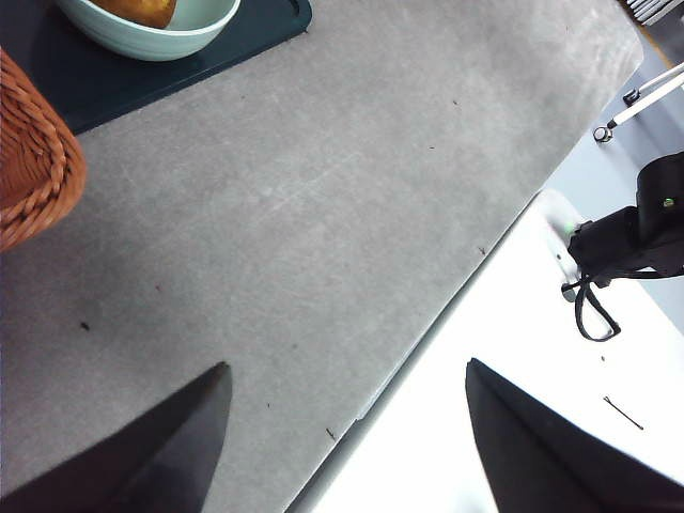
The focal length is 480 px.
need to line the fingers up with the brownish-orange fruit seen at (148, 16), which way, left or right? left
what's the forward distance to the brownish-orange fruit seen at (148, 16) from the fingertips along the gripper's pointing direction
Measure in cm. 23.9 centimetres
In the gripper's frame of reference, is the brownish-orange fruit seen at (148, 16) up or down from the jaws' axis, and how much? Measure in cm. 10.6 centimetres up
